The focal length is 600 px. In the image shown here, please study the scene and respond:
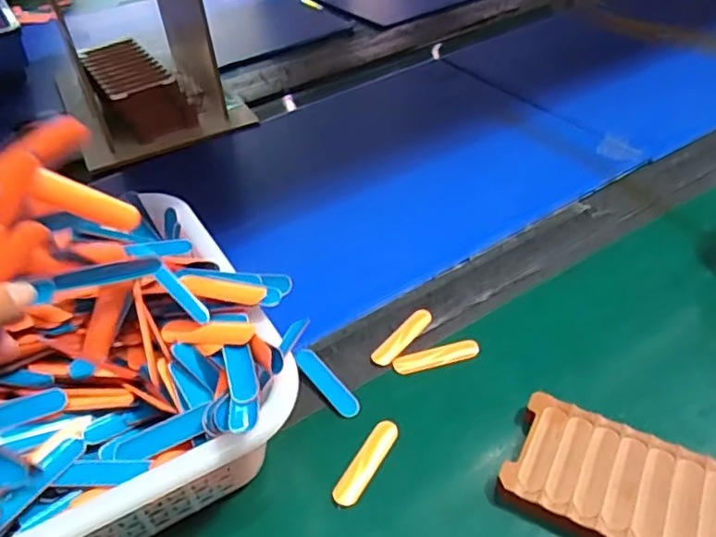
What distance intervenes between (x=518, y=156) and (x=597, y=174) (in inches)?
3.54

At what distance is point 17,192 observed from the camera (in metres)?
0.280

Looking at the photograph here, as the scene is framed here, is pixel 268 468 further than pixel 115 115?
No

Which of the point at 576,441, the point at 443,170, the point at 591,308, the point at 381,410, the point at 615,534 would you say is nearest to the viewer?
the point at 615,534

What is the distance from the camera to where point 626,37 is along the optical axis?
0.716 metres

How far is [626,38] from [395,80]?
11.06 inches

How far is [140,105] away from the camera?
0.649 m

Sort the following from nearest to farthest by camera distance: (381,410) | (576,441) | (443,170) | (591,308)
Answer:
(576,441) → (381,410) → (591,308) → (443,170)

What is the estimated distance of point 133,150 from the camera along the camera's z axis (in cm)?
66.7

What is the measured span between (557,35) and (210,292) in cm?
59.9

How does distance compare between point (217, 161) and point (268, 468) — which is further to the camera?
point (217, 161)

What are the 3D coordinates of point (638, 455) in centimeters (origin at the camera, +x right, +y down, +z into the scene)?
(16.6, 11.0, 35.5)

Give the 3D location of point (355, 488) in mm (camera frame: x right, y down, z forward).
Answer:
(-1, 132, 360)

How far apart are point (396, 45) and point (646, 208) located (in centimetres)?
45.3

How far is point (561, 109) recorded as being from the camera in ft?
2.234

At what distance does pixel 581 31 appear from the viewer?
741 mm

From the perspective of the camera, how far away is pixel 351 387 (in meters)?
0.412

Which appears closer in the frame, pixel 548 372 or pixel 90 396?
pixel 90 396

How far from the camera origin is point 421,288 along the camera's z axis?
0.482m

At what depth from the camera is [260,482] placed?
37.1cm

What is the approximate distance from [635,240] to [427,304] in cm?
18.1

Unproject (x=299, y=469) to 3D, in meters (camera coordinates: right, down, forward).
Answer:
(-0.037, 0.126, 0.376)

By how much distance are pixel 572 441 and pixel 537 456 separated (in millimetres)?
26
